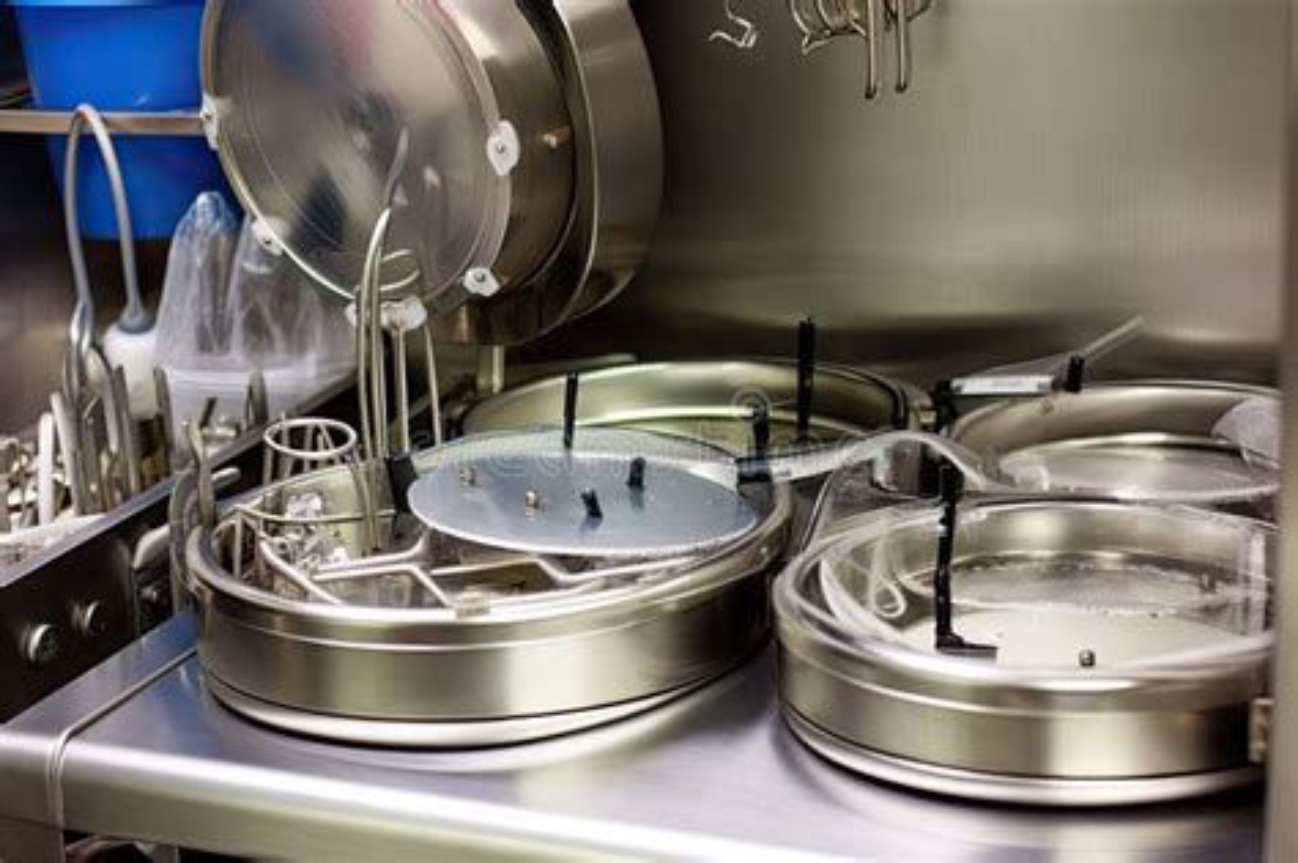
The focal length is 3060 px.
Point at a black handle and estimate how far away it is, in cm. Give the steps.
Pixel: (806, 376)
Edges: (803, 439), (809, 319)
Apparent span = √((809 - 803)² + (439 - 319)²) = 120 px
Actual span ≈ 7.9 cm
Depth = focal length × actual span / apparent span = 3060 × 7.9 / 120 = 201.4 cm
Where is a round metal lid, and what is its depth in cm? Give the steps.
Pixel: (581, 505)
Edges: (412, 494), (757, 516)
Apparent span = √((757 - 412)² + (516 - 494)²) = 346 px
Actual span ≈ 19.9 cm
Depth = focal length × actual span / apparent span = 3060 × 19.9 / 346 = 176.0 cm
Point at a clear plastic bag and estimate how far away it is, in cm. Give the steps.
Pixel: (242, 321)
Edges: (182, 220), (297, 404)
Apparent span = √((297 - 182)² + (404 - 220)²) = 217 px
Actual span ≈ 14.8 cm
Depth = focal length × actual span / apparent span = 3060 × 14.8 / 217 = 208.7 cm
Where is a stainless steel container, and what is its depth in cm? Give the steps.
Pixel: (461, 615)
Edges: (204, 620), (768, 615)
Apparent span = √((768 - 204)² + (620 - 615)²) = 564 px
Actual span ≈ 30.4 cm
Depth = focal length × actual span / apparent span = 3060 × 30.4 / 564 = 164.9 cm
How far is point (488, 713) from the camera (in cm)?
163.0
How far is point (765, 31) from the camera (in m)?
2.035
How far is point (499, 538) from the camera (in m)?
1.709
